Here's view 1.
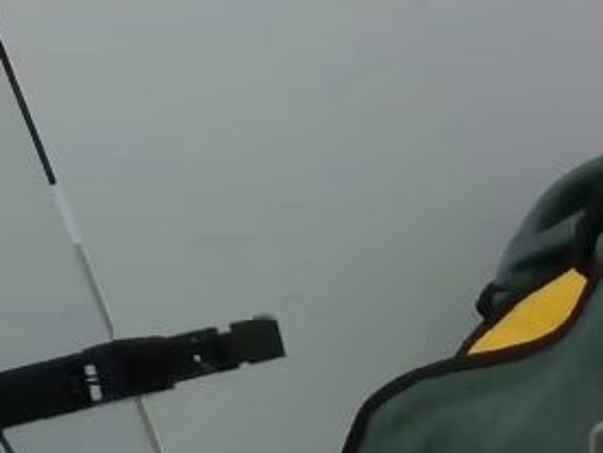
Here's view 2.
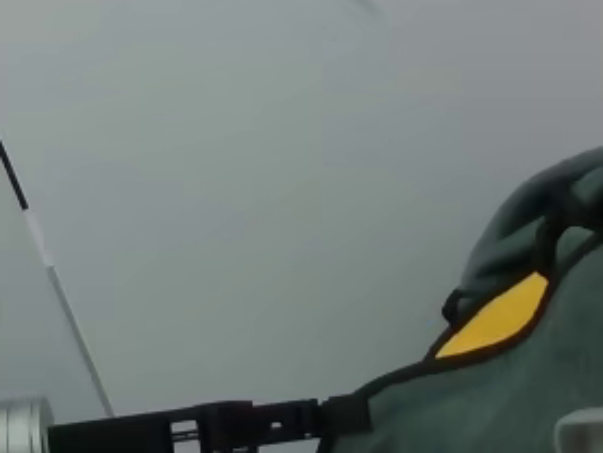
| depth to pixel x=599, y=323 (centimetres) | 52.2 |
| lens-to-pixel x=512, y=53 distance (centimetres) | 77.9 |
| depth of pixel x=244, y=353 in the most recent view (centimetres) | 73.5 |
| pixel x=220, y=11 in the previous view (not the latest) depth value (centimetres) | 73.2 |
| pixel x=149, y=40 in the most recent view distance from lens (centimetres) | 73.7 |
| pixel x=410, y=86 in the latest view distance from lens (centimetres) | 76.6 |
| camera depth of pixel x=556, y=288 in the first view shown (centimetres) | 60.1 |
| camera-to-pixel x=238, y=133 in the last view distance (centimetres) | 74.4 |
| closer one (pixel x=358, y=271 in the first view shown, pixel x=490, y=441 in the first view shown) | pixel x=490, y=441 in the first view shown |
